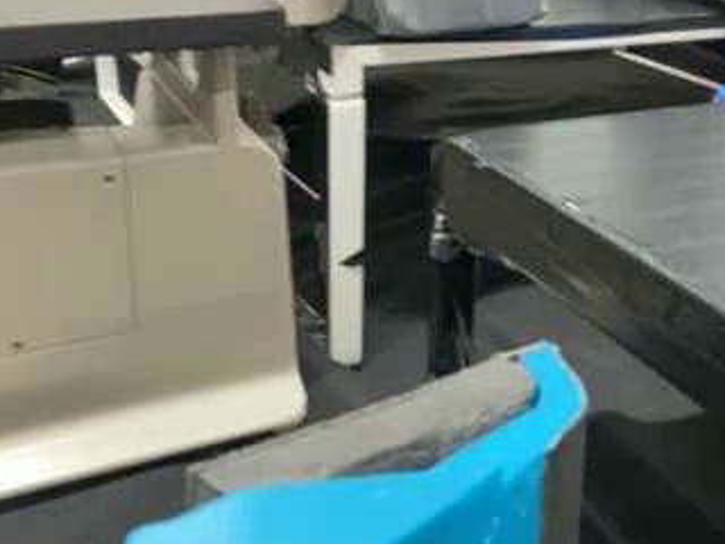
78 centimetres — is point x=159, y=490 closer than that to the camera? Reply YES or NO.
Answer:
YES
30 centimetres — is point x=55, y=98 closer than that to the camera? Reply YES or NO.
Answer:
NO
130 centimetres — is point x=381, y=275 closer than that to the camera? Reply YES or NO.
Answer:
YES
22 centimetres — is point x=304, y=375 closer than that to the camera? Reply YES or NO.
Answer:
NO
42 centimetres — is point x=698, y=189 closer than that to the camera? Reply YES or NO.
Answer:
YES
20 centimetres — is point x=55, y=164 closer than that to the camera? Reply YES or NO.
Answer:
NO
